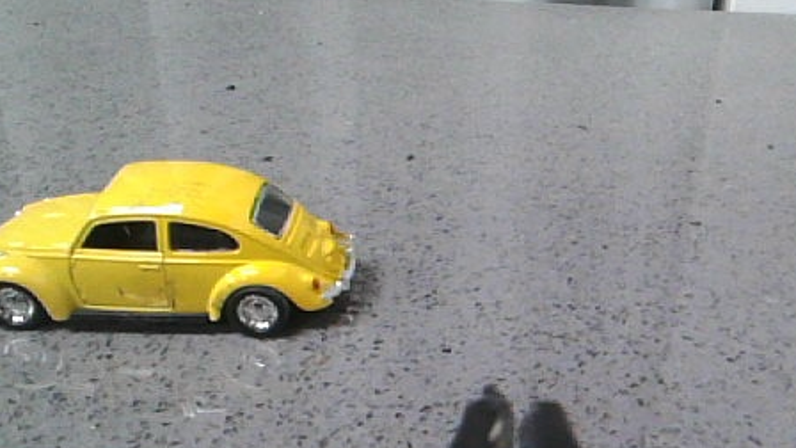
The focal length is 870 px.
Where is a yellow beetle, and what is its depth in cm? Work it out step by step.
Position in the image: (180, 237)
Edges: (158, 312), (163, 161)
Apparent size = √((163 - 158)² + (312 - 161)²) = 151 px
True size ≈ 4.7 cm
Depth = focal length × true size / apparent size = 870 × 4.7 / 151 = 27.1 cm
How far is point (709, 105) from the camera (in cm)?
45.5
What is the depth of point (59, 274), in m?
0.247
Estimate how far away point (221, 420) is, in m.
0.224
